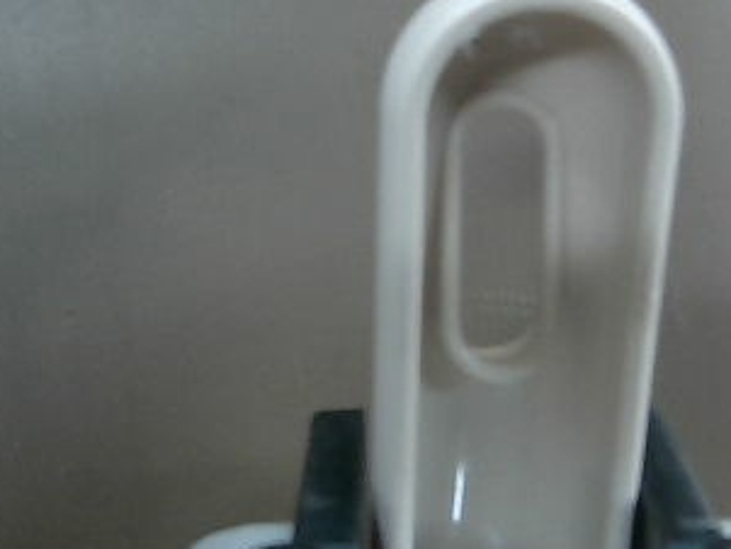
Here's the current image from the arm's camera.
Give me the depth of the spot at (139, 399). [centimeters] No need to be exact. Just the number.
21
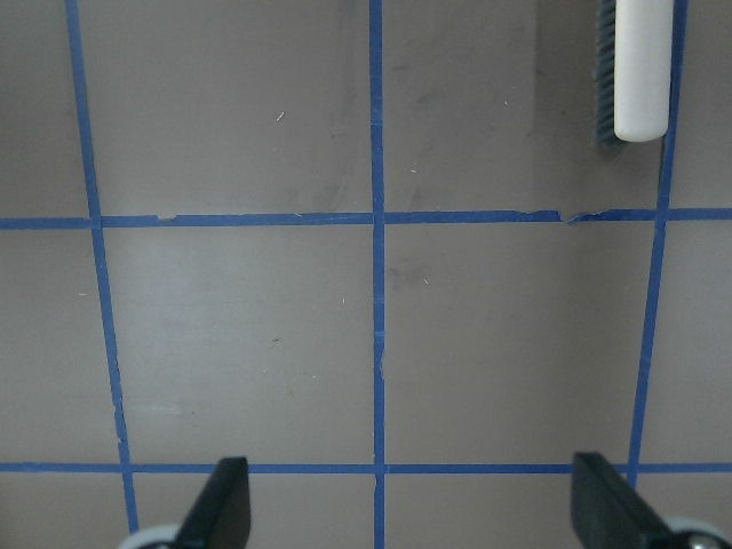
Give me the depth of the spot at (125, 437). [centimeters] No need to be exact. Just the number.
51
